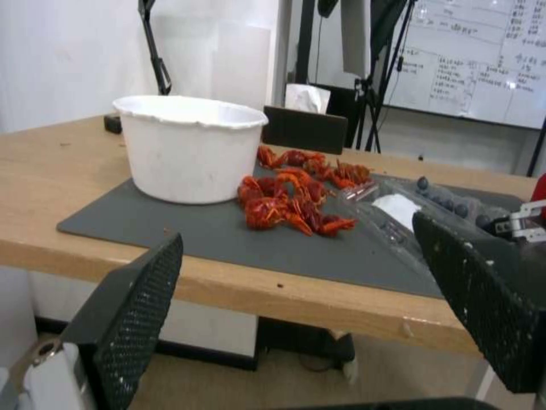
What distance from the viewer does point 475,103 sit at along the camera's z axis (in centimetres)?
246.4

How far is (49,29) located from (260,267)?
0.982m

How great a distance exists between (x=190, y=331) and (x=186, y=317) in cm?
5.0

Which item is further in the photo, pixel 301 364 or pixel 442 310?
pixel 301 364

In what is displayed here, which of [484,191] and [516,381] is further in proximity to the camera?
[484,191]

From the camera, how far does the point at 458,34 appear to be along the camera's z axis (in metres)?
2.298

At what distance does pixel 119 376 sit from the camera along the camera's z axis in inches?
2.98

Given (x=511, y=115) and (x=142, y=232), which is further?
(x=511, y=115)

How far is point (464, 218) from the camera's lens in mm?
428

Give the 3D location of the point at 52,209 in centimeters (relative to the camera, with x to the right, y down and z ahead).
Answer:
(-26.8, 0.0, 33.7)

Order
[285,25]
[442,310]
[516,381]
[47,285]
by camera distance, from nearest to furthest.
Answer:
[516,381] → [442,310] → [285,25] → [47,285]

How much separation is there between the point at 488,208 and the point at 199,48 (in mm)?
778

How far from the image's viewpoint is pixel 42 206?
13.49 inches

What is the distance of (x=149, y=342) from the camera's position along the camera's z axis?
0.091 metres

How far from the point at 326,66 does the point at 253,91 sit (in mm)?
2045

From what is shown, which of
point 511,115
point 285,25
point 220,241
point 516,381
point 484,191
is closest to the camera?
point 516,381

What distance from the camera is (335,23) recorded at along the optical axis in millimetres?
2487

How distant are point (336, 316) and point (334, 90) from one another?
2565 millimetres

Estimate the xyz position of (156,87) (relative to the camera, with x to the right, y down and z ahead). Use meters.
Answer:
(-0.363, -0.288, 0.871)

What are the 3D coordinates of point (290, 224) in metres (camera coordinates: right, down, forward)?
(0.026, 0.015, 0.371)

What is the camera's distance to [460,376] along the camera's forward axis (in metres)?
1.259

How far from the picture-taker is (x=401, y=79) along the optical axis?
8.029 ft

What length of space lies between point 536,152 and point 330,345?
2858 mm
